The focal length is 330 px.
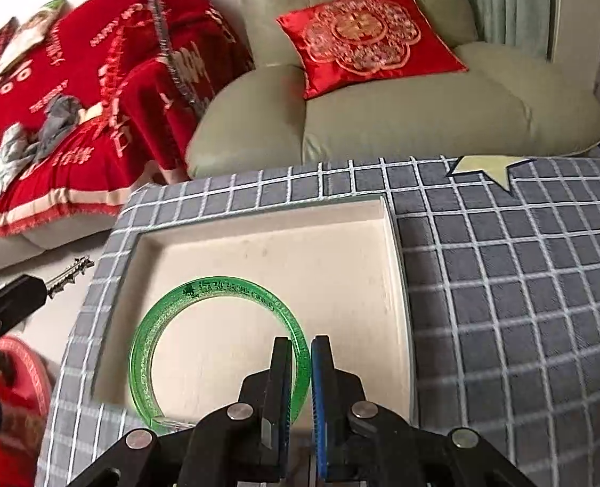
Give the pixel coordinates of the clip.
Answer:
(70, 273)

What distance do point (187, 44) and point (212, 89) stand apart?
0.646 feet

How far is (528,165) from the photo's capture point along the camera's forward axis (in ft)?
1.109

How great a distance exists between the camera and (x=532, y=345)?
8.68 inches

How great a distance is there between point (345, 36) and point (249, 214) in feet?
2.114

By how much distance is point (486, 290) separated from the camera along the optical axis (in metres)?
0.263

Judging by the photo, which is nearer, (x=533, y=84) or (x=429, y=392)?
(x=429, y=392)

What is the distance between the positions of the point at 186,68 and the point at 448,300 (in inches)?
39.88

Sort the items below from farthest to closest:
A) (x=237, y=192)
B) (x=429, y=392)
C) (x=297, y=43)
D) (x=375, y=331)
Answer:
(x=297, y=43)
(x=237, y=192)
(x=375, y=331)
(x=429, y=392)

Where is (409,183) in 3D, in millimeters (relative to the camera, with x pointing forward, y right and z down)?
(365, 127, -71)

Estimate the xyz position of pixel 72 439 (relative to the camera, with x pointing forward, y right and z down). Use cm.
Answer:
(25.5, -26.1, 21.9)

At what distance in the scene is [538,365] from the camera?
0.208 meters

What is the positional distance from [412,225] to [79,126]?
1.389 meters

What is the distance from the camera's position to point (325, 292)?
0.299 m

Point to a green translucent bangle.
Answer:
[176, 306]

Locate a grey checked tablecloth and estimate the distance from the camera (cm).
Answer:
(547, 306), 23.5 cm

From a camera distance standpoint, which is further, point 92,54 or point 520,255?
point 92,54

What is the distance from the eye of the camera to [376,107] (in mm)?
635

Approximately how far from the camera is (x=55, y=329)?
1123 mm

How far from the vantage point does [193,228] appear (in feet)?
1.183
